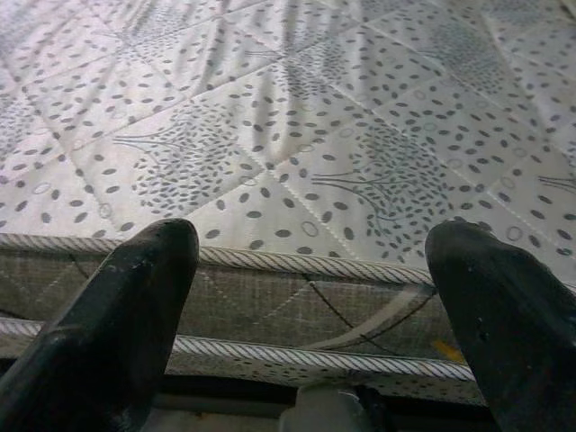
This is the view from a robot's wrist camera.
1. How far into the scene is the spot at x=388, y=28, counting from the camera (mm)?
359 mm
2. Please tell me whether the spot at x=96, y=290 or the spot at x=248, y=259 is farther from the camera.
The spot at x=248, y=259
3. I want to know how far the spot at x=534, y=382 is from the camera. In mm, please.
60 mm
4. Is the spot at x=107, y=296 in excess of 100 mm from the lens?
Nope
